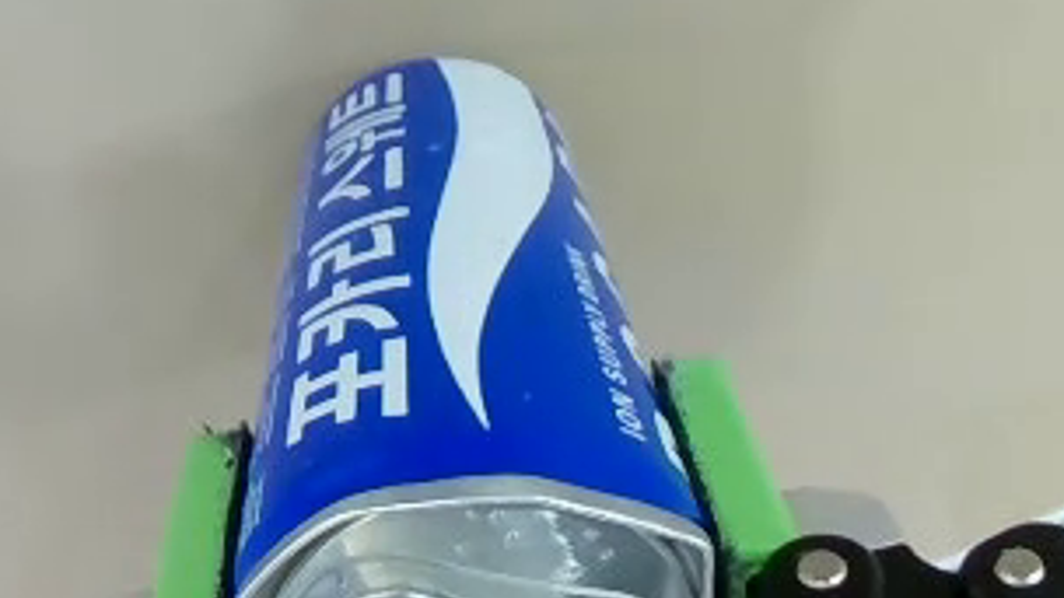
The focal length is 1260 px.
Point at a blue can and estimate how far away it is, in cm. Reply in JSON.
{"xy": [474, 550], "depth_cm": 11.0}
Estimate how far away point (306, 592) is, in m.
0.11
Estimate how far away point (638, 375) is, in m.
0.14
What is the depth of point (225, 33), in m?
0.23
